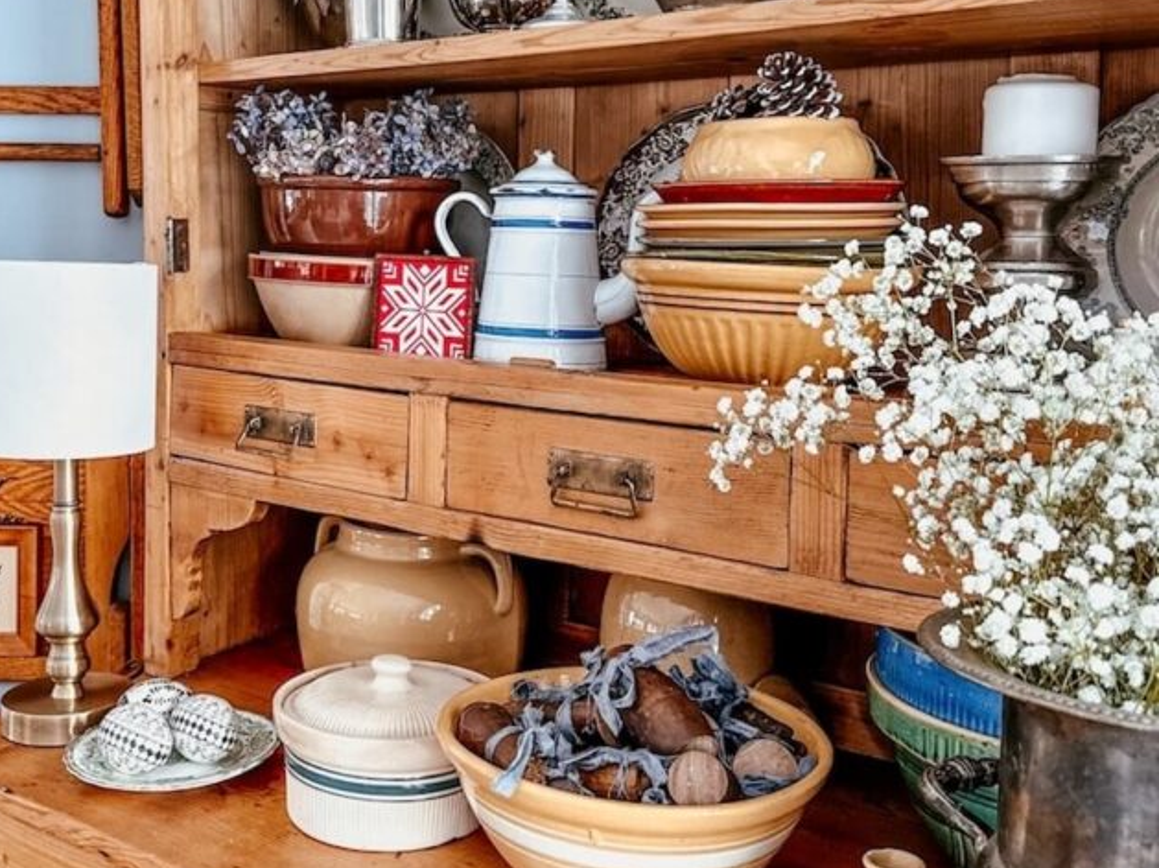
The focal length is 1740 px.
Q1. How long is the red bowl at pixel (782, 192) physically?
(A) 21 centimeters
(B) 9 centimeters
A1. A

Q2. From this vantage point, how far off is the table lamp?
(A) 172 centimeters
(B) 83 centimeters
(C) 737 centimeters
(D) 356 centimeters
A2. A

Q3. What's the as-the-crow-flies distance from the table lamp at pixel (61, 421) to the yellowware mixing bowl at pixel (629, 843)?
(A) 50 centimeters
(B) 34 centimeters
(C) 24 centimeters
(D) 72 centimeters
A3. D

